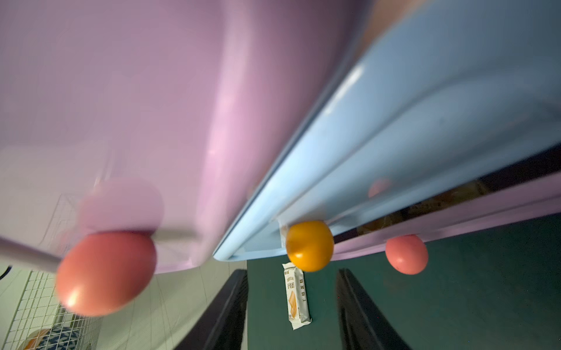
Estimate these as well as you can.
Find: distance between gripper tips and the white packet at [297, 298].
I'd put it at 8.9 inches.

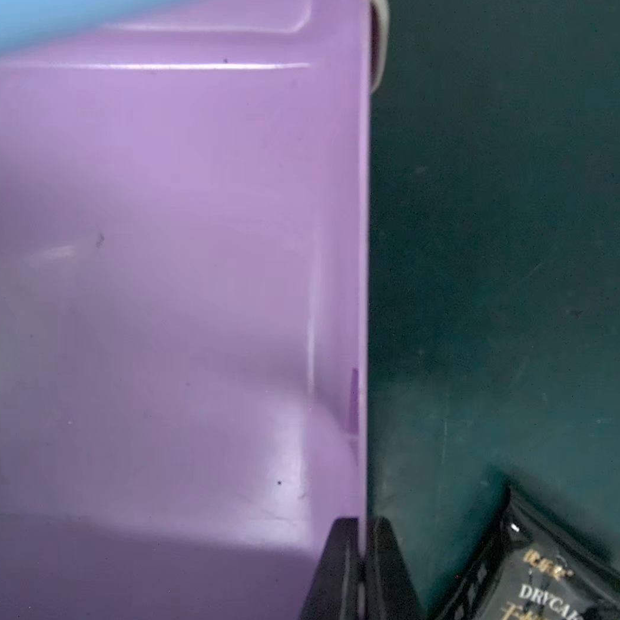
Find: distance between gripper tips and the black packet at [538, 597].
I'd put it at 3.0 inches.

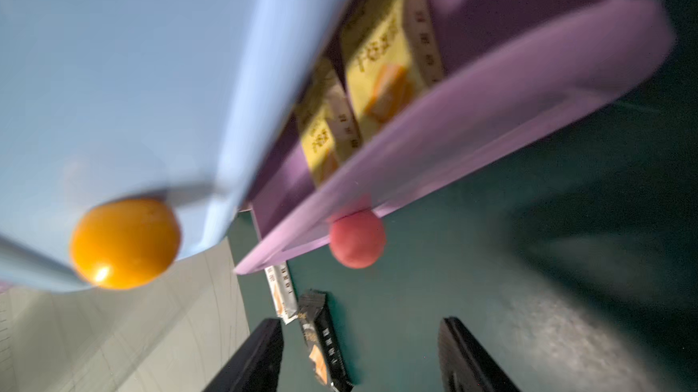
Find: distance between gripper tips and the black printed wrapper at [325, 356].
I'd put it at 6.4 inches.

